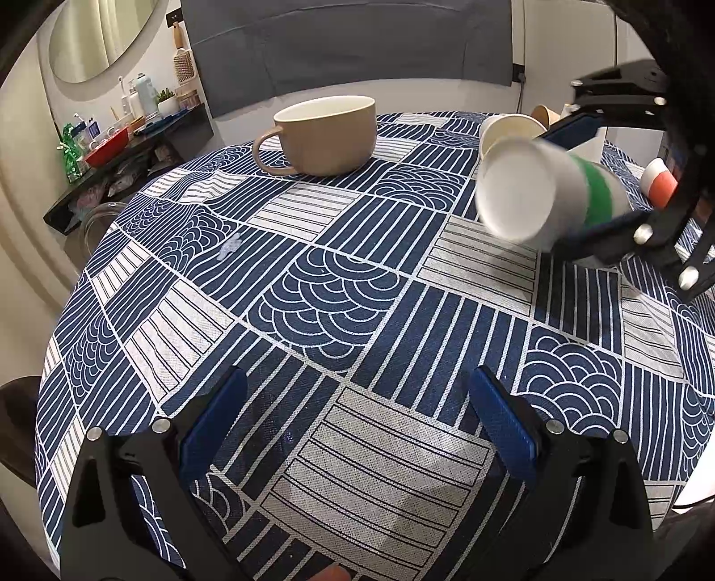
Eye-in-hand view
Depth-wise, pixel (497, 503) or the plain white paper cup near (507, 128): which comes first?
pixel (497, 503)
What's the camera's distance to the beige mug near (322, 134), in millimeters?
208
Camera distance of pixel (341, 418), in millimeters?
114
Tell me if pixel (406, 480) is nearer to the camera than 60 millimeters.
no
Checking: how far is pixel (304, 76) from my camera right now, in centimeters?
69.2
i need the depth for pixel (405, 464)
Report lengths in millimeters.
97
